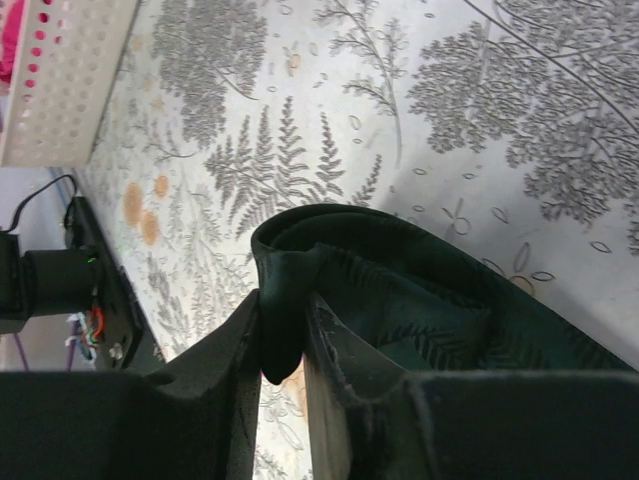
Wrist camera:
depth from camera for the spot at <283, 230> Approximately 0.15m
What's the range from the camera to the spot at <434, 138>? Approximately 0.18m
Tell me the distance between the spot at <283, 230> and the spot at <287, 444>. Approximately 0.15m
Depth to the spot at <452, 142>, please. Approximately 0.18m
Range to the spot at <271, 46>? Approximately 0.25m
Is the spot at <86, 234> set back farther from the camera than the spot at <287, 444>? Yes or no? Yes
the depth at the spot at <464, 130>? Approximately 0.17m
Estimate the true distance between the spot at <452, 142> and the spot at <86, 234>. Approximately 0.39m
